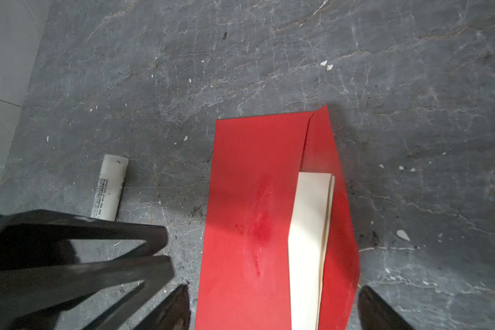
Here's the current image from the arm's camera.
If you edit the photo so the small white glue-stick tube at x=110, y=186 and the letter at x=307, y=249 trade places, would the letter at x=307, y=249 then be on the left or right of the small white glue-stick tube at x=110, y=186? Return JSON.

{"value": "left"}

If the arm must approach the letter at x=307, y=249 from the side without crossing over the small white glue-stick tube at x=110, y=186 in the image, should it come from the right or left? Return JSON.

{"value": "right"}

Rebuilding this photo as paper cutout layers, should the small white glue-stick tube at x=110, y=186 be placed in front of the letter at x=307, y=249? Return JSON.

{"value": "no"}

